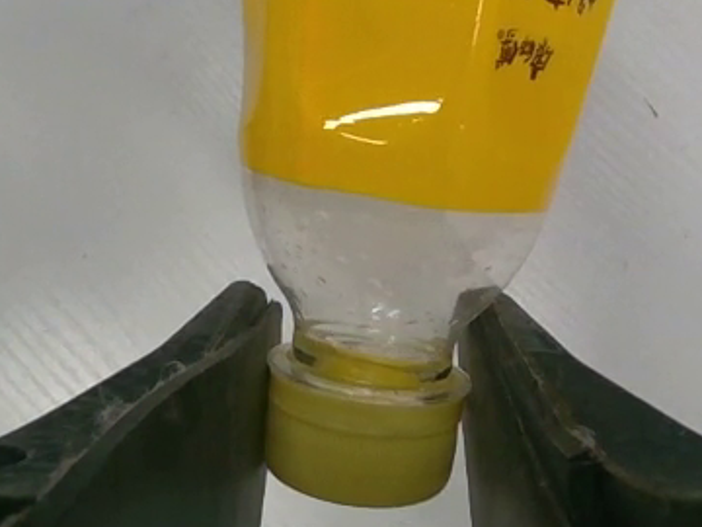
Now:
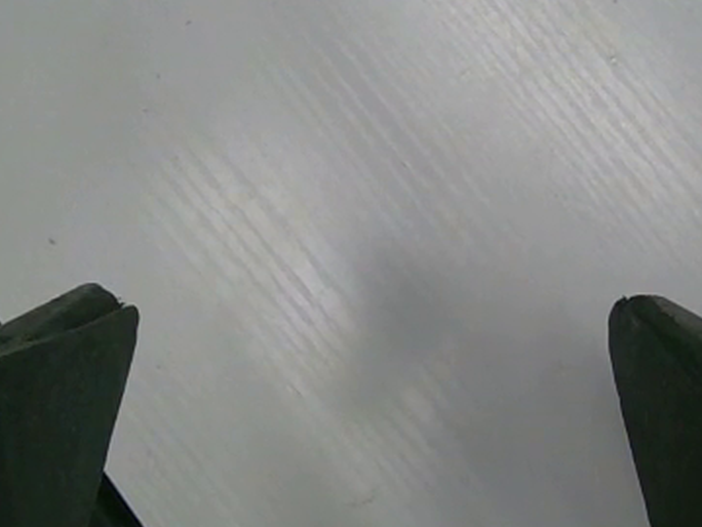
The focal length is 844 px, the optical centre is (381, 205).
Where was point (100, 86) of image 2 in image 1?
[7, 316]
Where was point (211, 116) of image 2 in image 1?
[107, 338]
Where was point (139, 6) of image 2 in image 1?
[42, 247]
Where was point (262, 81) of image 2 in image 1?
[151, 307]
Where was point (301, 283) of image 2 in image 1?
hidden
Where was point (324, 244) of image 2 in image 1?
hidden
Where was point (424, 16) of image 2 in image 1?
hidden
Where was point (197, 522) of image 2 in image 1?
out of view
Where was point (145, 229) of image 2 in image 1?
hidden
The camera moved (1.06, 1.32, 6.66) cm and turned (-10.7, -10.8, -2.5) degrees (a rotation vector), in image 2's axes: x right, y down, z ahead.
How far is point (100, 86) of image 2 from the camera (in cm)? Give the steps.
In image 1: (7, 316)
Lens distortion: small
Without the rotation = (7, 316) rotated by (10.7, 10.8, 2.5) degrees = (186, 143)
Parallax in x = 186 - 100 = 86 px
Pixels from centre = 186 - 381 = -195 px
Depth = (focal length * move right - pixels from centre * move ahead) / parallax = (844 * 1.06 - (-195) * 6.66) / 86 = (894.64 - (-1298.7)) / 86 = 2193.34 / 86 = 25.5 cm
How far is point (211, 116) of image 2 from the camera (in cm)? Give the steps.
In image 1: (107, 338)
Lens distortion: small
Without the rotation = (107, 338) rotated by (10.7, 10.8, 2.5) degrees = (275, 169)
Parallax in x = 275 - 211 = 64 px
Pixels from centre = 275 - 381 = -106 px
Depth = (focal length * move right - pixels from centre * move ahead) / parallax = (844 * 1.06 - (-106) * 6.66) / 64 = (894.64 - (-705.96)) / 64 = 1600.6 / 64 = 25.0 cm
